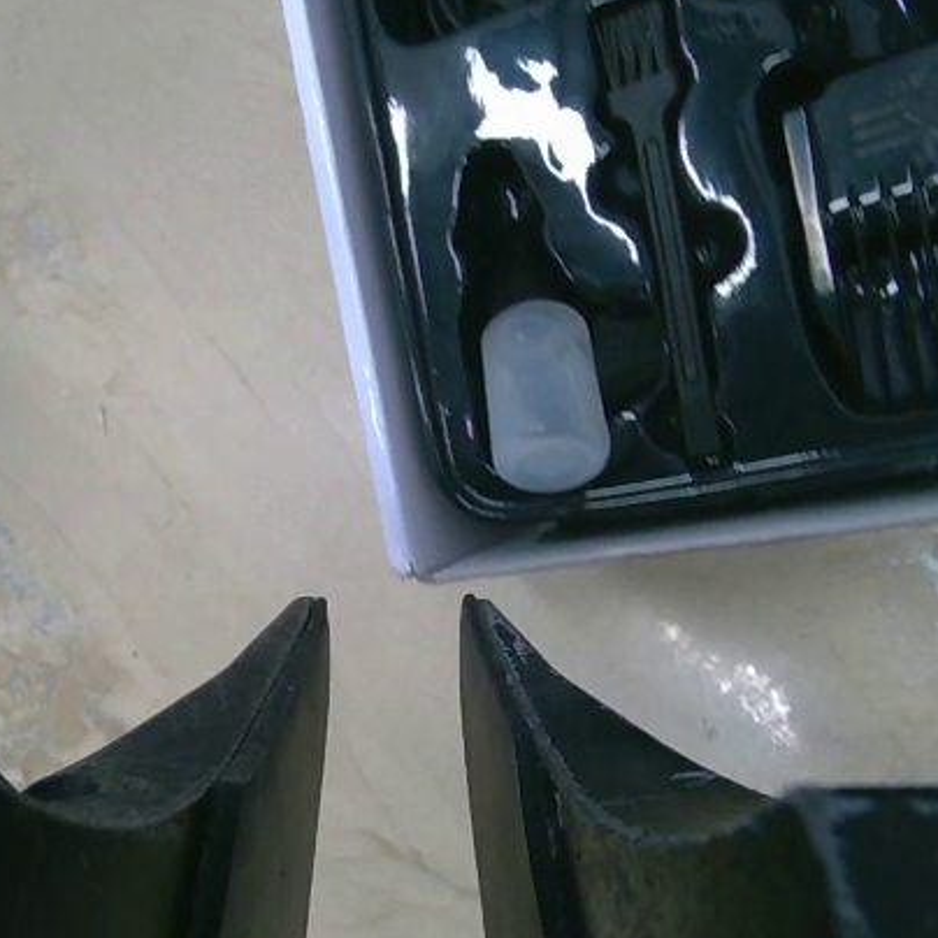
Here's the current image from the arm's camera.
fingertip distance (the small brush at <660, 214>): 3 inches
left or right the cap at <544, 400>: right
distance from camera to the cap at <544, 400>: 6 inches
